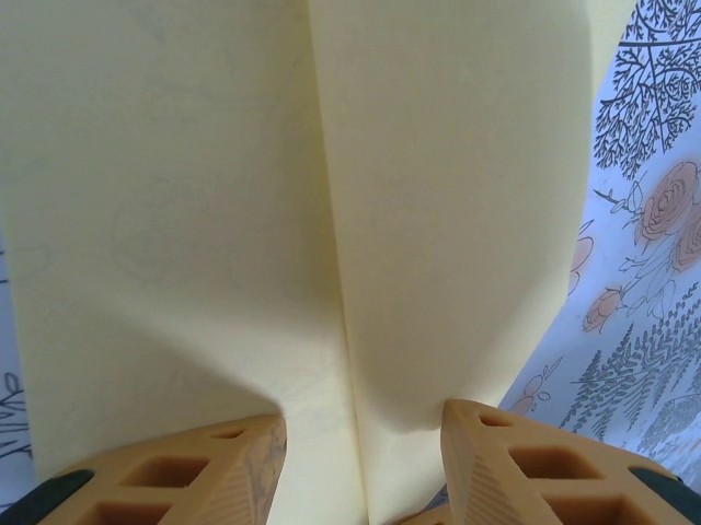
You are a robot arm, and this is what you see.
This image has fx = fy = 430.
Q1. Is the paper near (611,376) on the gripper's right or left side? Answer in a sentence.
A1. In this image, the paper near (611,376) sits on the gripper's right.

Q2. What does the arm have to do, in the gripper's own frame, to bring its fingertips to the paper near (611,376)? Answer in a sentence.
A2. Using the gripper's own axes, the move from the fingertips to the paper near (611,376) is 11.3 cm right, 5.3 cm down and 7.8 cm forward.

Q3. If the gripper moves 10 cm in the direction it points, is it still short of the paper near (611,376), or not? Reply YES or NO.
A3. NO

